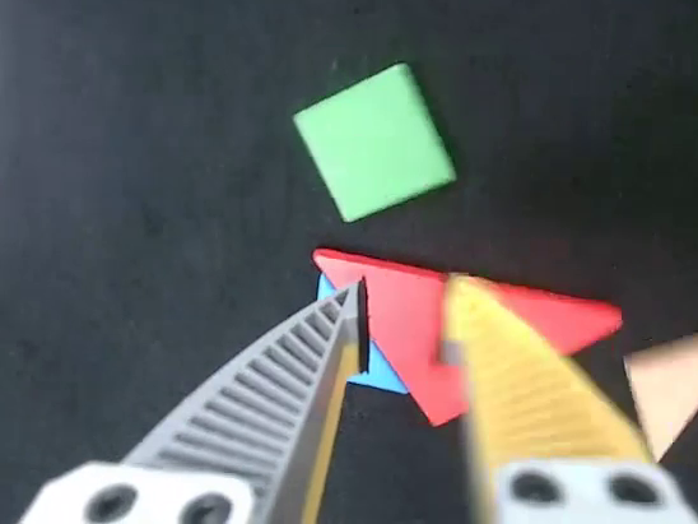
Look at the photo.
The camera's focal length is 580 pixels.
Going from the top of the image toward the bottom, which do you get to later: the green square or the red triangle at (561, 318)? The red triangle.
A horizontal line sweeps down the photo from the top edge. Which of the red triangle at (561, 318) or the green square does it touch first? The green square.
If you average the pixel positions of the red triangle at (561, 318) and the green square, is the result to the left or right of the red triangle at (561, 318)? Left.
